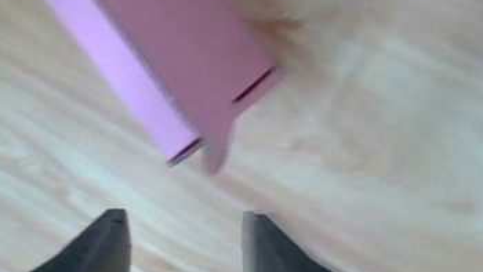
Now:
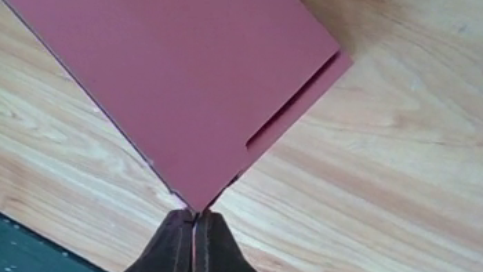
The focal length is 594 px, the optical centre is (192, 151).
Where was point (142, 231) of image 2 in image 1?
[45, 233]
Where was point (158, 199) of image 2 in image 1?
[68, 201]
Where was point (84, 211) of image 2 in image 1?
out of view
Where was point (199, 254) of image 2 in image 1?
on the gripper
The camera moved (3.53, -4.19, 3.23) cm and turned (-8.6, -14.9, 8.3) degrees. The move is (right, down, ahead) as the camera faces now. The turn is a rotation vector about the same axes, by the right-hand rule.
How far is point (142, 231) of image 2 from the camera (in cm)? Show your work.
Match in image 1: (45, 233)
Lens distortion: small
With the camera's turn undone = (45, 233) rotated by (8.6, 14.9, -8.3) degrees = (209, 151)
Parallax in y = 151 - 231 = -80 px
Pixels from centre = 151 - 151 = 0 px
Depth = (focal length · move down - pixels from centre · move ahead) / parallax = (594 · (-4.19) - 0 · 3.23) / (-80) = (-2488.86 - 0) / (-80) = -2488.86 / (-80) = 31.1 cm
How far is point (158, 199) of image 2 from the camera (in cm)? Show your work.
Match in image 1: (68, 201)
Lens distortion: small
With the camera's turn undone = (68, 201) rotated by (8.6, 14.9, -8.3) degrees = (226, 117)
Parallax in y = 117 - 199 = -82 px
Pixels from centre = 117 - 151 = -34 px
Depth = (focal length · move down - pixels from centre · move ahead) / parallax = (594 · (-4.19) - (-34) · 3.23) / (-82) = (-2488.86 - (-109.82)) / (-82) = -2379.04 / (-82) = 29.0 cm
